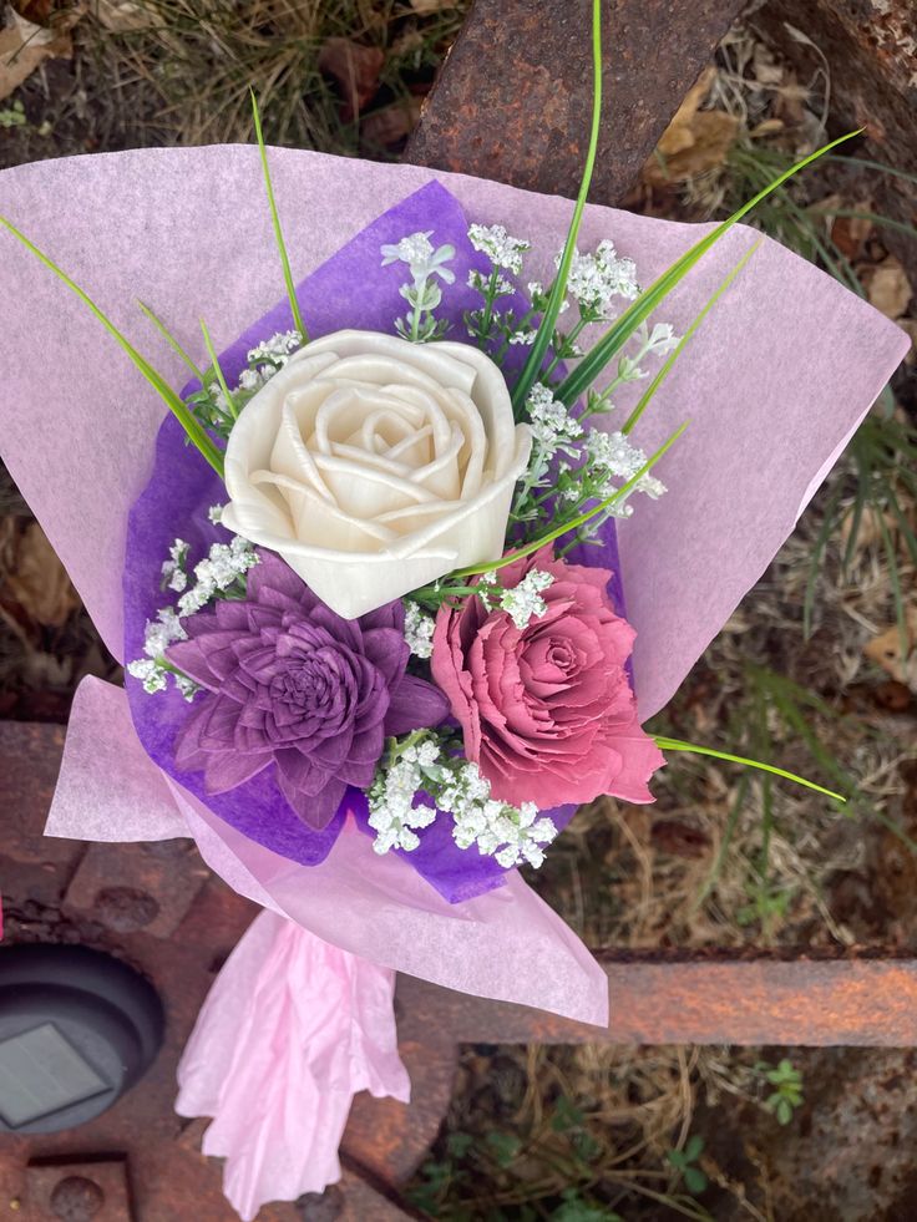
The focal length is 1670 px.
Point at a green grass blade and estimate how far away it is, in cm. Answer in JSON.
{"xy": [665, 287], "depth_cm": 68.6}
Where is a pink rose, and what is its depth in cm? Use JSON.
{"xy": [546, 691], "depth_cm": 68.5}
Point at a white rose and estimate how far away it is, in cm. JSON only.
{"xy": [376, 466], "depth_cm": 62.8}
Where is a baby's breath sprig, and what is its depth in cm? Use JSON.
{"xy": [454, 796], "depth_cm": 70.1}
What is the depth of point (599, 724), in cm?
70.1
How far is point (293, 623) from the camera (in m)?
0.679
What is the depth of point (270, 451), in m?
0.659
